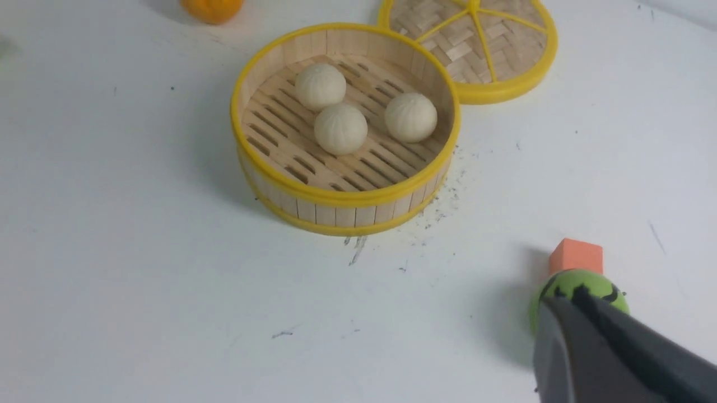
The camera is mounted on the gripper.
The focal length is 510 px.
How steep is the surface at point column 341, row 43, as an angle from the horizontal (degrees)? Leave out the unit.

85

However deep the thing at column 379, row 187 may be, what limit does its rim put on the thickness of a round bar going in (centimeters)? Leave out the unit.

21

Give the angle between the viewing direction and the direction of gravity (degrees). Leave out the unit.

34

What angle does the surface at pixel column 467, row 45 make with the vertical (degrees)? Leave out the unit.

73

